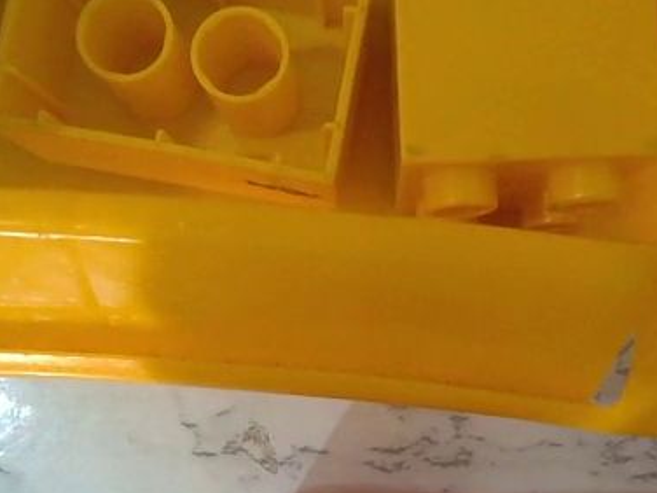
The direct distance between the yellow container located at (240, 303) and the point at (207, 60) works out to four centimetres.
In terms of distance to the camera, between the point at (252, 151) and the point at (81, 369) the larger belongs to the point at (252, 151).
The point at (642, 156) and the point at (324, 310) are four centimetres apart.
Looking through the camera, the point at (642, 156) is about eight centimetres away.
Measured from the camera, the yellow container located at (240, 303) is seven centimetres away.
